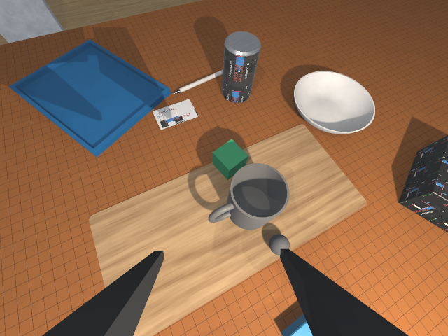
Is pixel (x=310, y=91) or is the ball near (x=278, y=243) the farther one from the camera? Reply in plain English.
Pixel (x=310, y=91).
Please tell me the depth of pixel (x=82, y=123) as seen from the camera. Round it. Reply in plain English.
The depth is 16 inches.
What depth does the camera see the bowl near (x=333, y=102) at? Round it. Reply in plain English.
Roughly 18 inches from the viewpoint.
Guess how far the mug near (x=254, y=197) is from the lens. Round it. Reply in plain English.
Depth: 14 inches.
